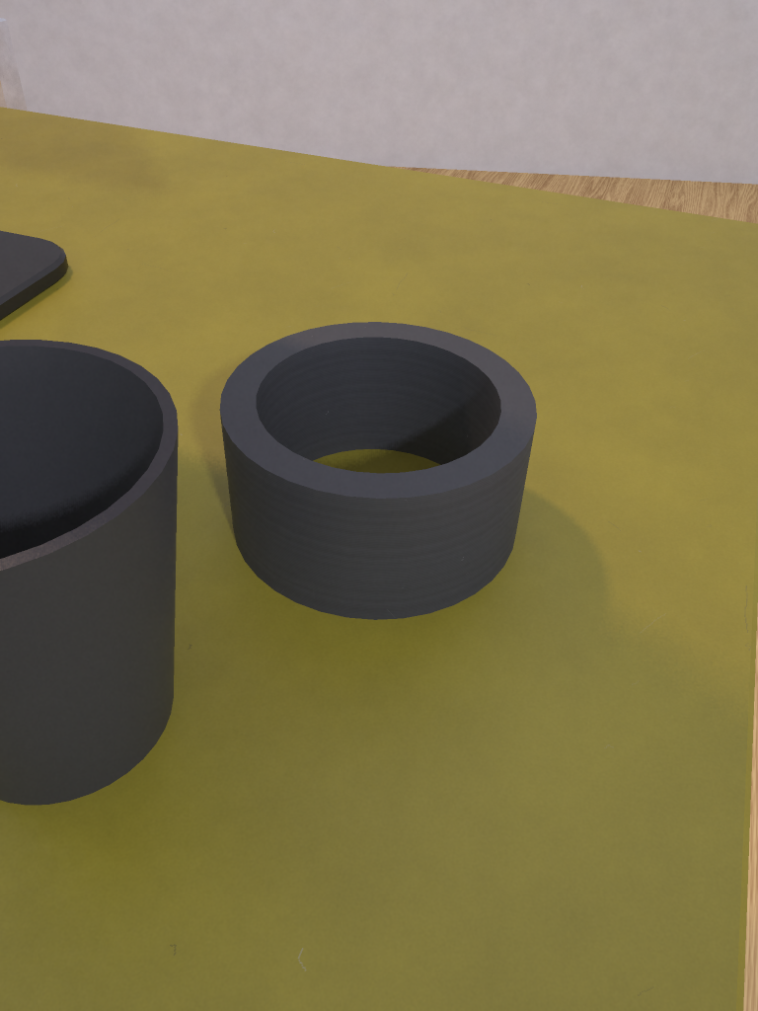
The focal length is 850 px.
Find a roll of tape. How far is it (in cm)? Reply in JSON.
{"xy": [376, 517], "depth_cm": 23.0}
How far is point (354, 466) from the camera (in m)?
0.314
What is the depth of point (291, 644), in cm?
24.8
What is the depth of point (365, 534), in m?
0.234
